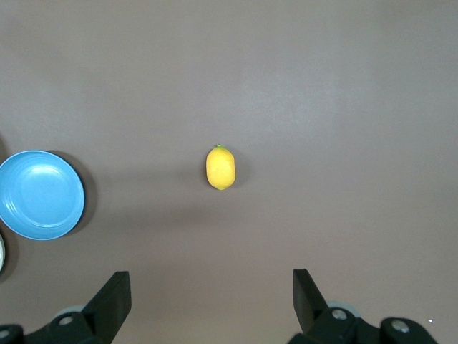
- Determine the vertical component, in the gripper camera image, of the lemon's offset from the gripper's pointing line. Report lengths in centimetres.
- up: 4.2 cm
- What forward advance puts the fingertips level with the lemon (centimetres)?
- 39.3 cm
